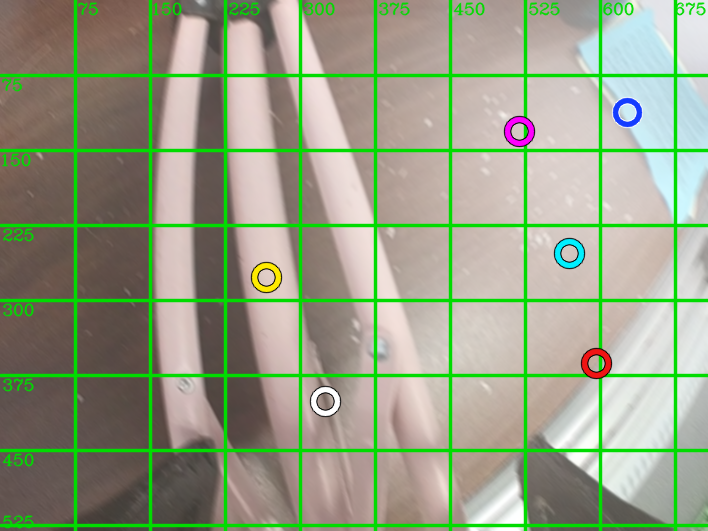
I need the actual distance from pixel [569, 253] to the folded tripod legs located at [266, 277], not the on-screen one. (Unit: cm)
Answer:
20.7 centimetres
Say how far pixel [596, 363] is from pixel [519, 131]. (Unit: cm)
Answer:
17.2 centimetres
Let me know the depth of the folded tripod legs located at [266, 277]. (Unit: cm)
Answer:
10.5 centimetres
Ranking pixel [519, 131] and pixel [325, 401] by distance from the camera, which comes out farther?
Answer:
pixel [519, 131]
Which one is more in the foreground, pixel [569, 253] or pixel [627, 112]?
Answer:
pixel [569, 253]
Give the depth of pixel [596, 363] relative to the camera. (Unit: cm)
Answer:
22.7 centimetres
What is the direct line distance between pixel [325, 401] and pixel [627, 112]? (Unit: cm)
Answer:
35.6 centimetres
